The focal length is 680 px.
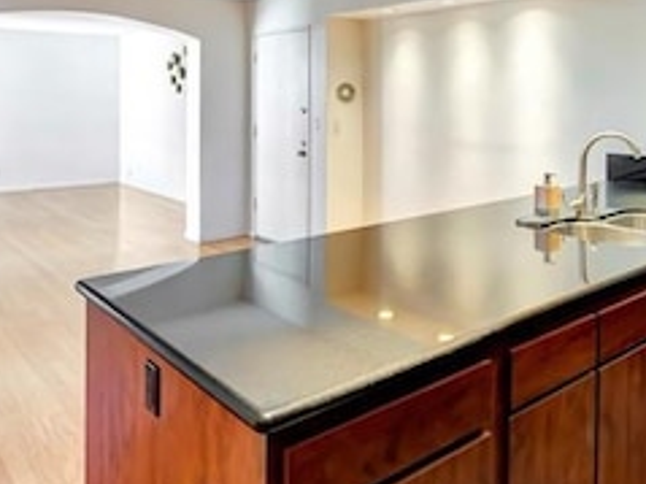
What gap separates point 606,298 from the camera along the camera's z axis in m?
1.89

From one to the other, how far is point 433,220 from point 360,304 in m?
1.18

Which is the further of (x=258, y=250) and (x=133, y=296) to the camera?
(x=258, y=250)

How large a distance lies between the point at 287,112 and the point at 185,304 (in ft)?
15.2

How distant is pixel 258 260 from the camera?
86.3 inches

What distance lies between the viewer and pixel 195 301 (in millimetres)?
1789

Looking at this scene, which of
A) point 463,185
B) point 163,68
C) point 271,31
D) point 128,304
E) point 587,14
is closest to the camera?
point 128,304

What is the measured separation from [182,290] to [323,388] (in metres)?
0.71

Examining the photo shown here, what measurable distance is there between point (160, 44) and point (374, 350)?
27.2 feet

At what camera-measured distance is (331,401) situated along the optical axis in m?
1.27

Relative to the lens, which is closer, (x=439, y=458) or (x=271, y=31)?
(x=439, y=458)

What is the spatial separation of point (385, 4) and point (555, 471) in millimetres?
3866

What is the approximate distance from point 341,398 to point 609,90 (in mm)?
3184

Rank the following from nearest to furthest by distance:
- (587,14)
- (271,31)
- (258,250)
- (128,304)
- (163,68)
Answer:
(128,304) < (258,250) < (587,14) < (271,31) < (163,68)

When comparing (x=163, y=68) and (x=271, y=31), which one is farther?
(x=163, y=68)

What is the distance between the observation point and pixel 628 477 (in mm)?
2084

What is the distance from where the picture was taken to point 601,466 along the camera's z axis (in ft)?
6.43

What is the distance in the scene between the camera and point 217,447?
1377 millimetres

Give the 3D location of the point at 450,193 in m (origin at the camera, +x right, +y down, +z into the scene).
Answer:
(0.99, -0.40, 5.09)

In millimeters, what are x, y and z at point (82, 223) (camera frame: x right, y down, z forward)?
(-2561, -288, 7729)

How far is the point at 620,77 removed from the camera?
12.1ft

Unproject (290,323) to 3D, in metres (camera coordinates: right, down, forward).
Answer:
(-0.06, 0.17, 1.63)

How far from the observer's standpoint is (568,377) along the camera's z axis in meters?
1.79
